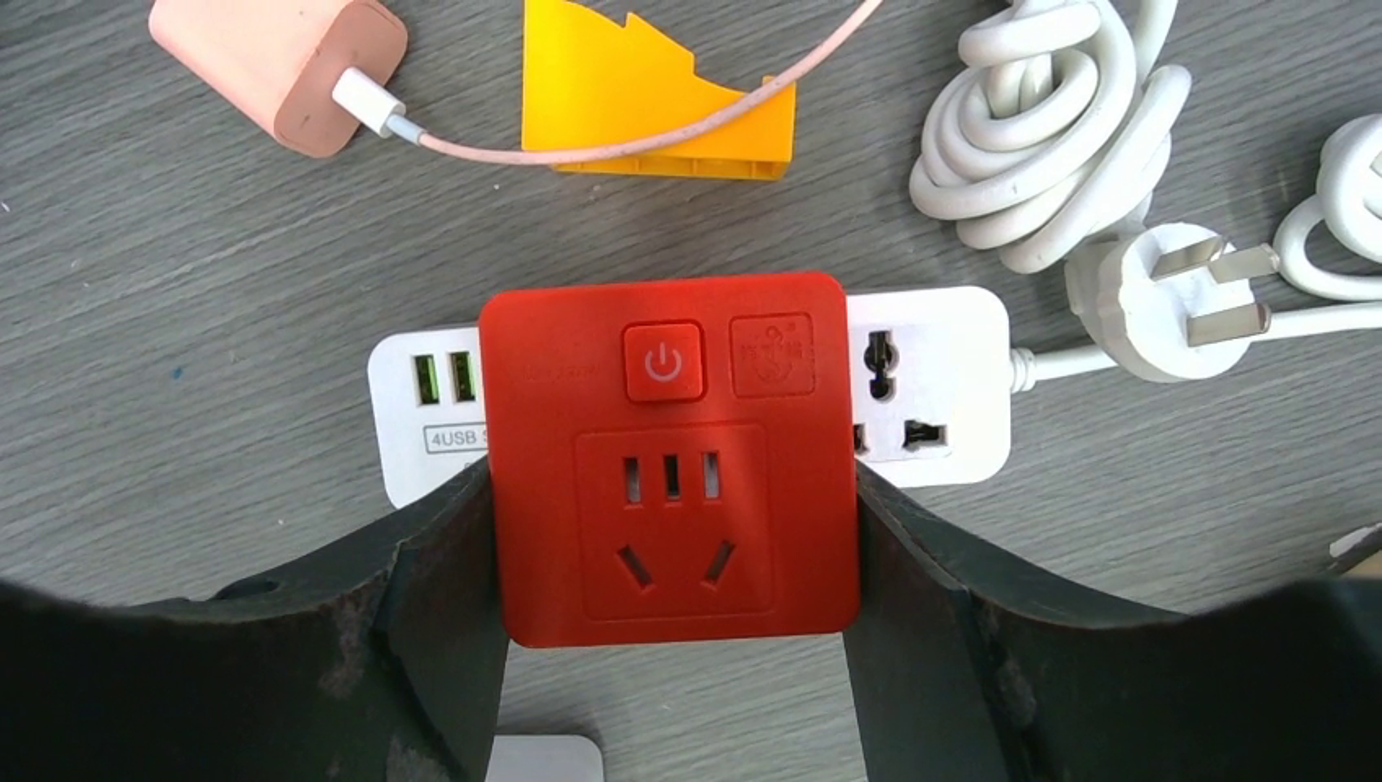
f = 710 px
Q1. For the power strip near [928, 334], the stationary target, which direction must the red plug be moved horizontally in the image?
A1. right

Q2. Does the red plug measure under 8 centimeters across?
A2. yes

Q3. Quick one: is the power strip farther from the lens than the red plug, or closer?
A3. farther

